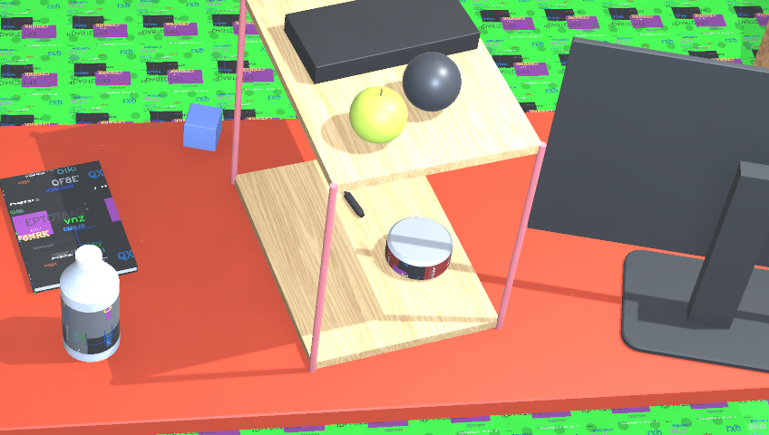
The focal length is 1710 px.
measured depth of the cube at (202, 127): 2.3 metres
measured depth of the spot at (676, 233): 2.1 metres
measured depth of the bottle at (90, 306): 2.0 metres
